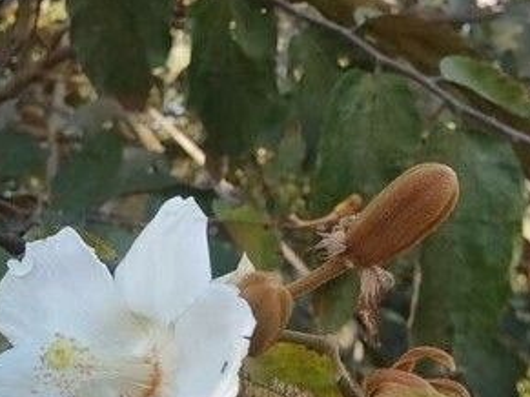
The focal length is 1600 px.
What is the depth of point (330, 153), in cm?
50.4
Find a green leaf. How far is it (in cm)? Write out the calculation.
Location: (470, 243)
Edge pixels: (470, 374), (483, 133)
Size in pixels = √((483 − 470)² + (374 − 133)²) = 241 px
Actual size ≈ 7.1 cm
Distance from the camera = focal length × actual size / size in pixels = 1600 × 7.1 / 241 = 47.1 cm
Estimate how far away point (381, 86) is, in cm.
51.7
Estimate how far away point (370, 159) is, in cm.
50.2
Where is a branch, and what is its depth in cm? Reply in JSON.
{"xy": [401, 70], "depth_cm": 51.6}
